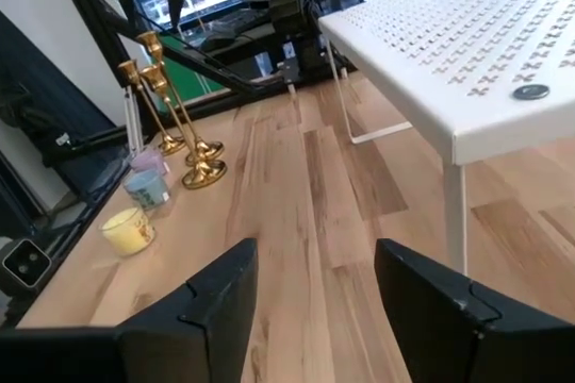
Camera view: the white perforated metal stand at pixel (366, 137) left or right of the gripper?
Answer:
Right.
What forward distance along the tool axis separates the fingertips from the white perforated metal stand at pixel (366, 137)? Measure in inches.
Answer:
Approximately 13.8 in.
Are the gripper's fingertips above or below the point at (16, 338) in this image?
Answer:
Above.
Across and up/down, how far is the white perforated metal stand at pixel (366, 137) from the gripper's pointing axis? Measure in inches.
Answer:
3.5 in to the right, then 1.4 in down.
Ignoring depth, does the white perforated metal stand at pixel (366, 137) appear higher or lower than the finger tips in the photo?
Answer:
Higher.
